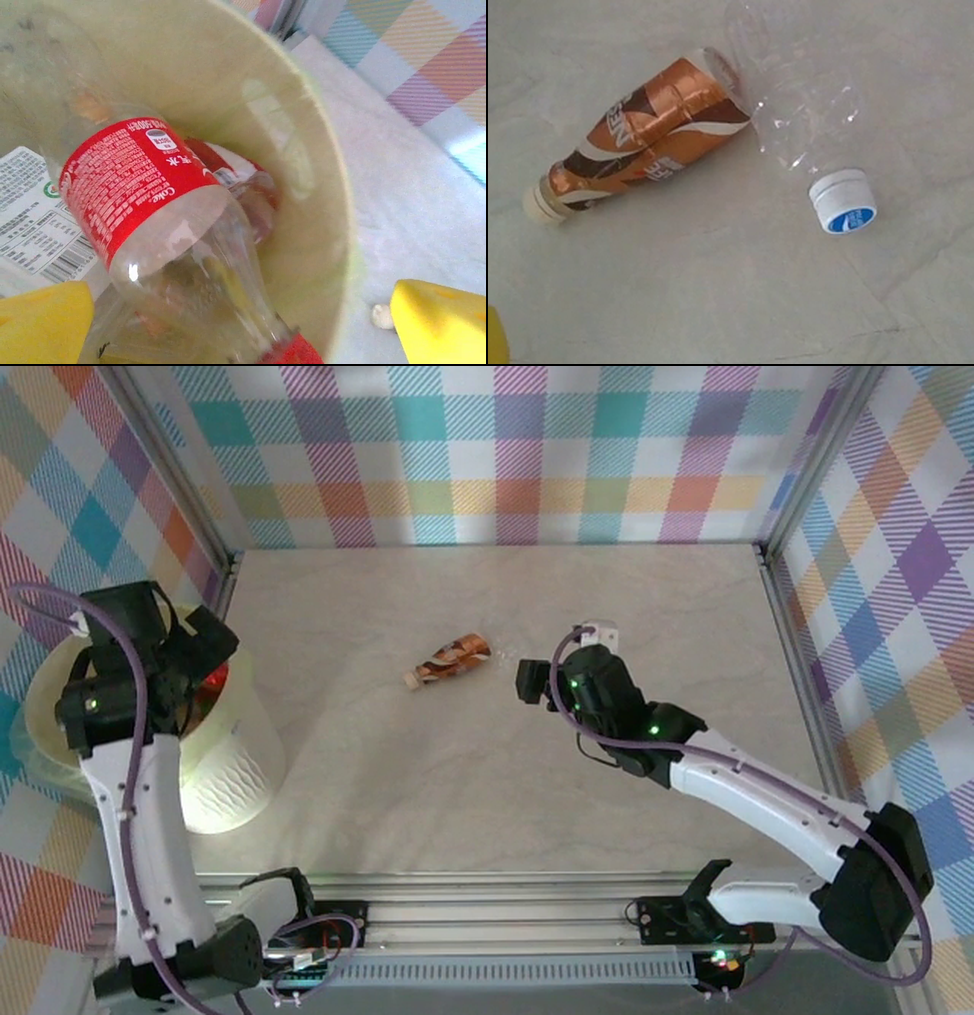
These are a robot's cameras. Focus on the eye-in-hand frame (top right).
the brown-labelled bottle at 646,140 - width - 5.5 cm
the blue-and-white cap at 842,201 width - 3.0 cm
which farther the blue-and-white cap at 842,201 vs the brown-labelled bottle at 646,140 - The brown-labelled bottle
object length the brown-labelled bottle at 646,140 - 16.3 cm
